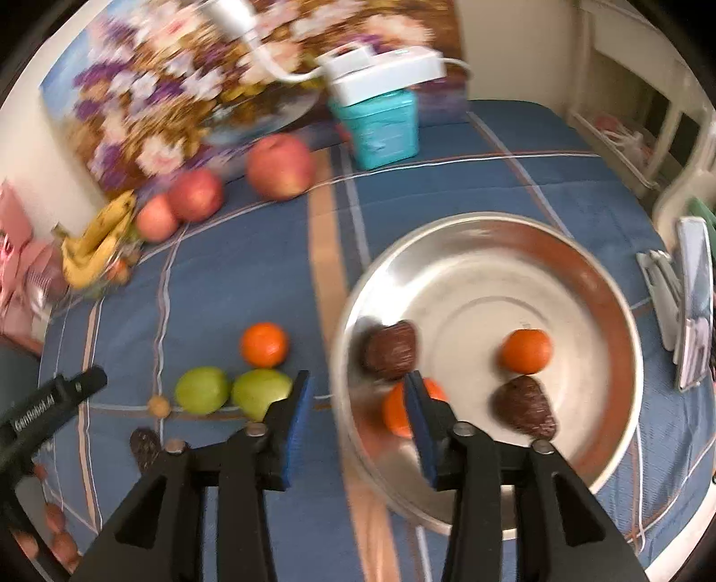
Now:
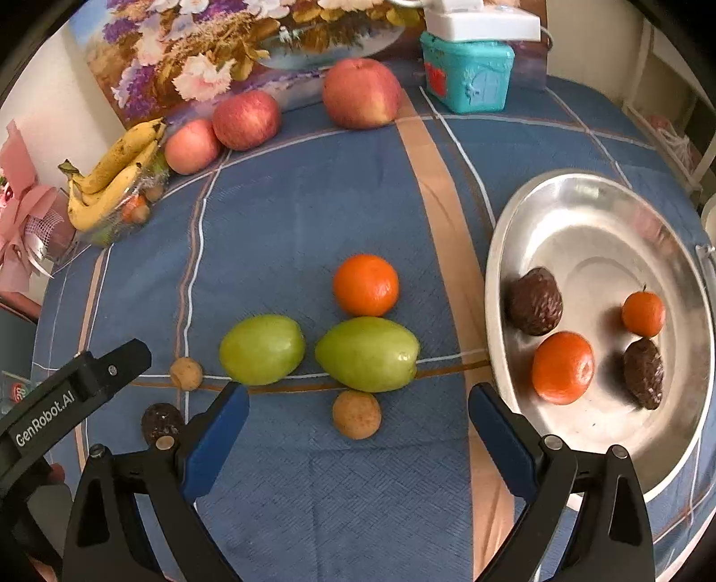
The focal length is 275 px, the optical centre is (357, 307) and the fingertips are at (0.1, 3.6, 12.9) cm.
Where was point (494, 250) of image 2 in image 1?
[347, 315]
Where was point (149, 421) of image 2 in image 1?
[134, 441]
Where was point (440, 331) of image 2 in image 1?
[317, 377]
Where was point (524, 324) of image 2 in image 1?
[376, 372]
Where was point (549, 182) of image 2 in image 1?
[420, 238]
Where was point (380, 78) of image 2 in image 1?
[288, 155]
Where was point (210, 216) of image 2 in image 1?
[172, 285]
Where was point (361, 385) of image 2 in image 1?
[254, 415]
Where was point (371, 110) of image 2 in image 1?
[283, 186]
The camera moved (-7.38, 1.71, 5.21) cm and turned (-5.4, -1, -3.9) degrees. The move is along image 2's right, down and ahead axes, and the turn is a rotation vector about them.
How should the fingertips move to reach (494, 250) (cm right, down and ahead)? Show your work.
In image 1: (347, 315)
Lens distortion: too large to triangulate
Estimated depth: about 12.8 cm
Right of the camera: about 7.1 cm
Down from the camera: about -3.0 cm
Offset = (right, down, depth) - fingertips = (7.1, -3.0, 12.8) - (0.1, 3.6, 12.9) = (7.0, -6.6, -0.1) cm
Between the fingers? no
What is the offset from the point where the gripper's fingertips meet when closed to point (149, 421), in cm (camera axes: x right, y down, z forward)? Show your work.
In image 1: (134, 441)
Lens distortion: too large to triangulate
Estimated depth: about 13.7 cm
Right of the camera: about -14.3 cm
Down from the camera: about 7.9 cm
Offset = (right, down, depth) - fingertips = (-14.3, 7.9, 13.7) - (0.1, 3.6, 12.9) = (-14.4, 4.3, 0.8) cm
Between the fingers? no
